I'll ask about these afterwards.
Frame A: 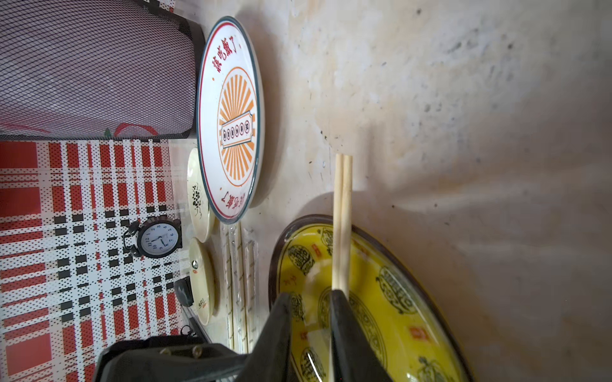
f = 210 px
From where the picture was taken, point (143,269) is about 71 cm away.
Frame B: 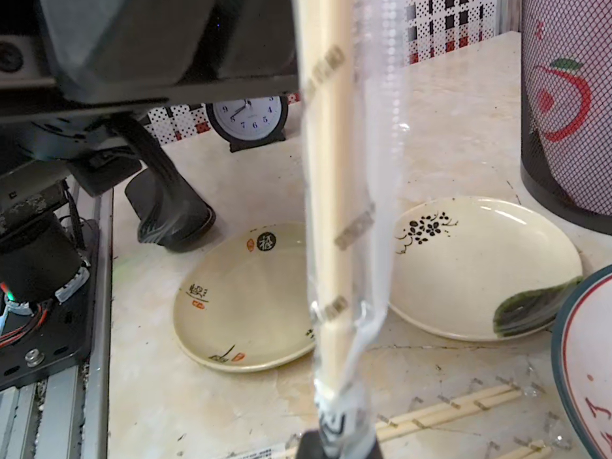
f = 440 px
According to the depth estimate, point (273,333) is 33 cm from the camera.
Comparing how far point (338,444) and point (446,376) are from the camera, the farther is point (446,376).
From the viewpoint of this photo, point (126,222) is 51 cm away.
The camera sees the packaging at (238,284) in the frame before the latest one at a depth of 29 cm.
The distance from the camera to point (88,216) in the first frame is 64 cm.
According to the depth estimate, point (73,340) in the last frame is 36 cm from the camera.
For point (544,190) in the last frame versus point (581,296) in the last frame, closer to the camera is point (581,296) in the last frame.
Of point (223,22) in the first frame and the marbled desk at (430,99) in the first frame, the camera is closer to the marbled desk at (430,99) in the first frame.
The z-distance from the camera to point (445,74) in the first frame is 9 cm.
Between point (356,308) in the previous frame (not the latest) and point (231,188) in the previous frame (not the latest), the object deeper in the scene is point (231,188) in the previous frame (not the latest).
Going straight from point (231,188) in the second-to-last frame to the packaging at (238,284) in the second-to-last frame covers 12 cm.
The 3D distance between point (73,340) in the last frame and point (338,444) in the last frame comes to 33 cm.
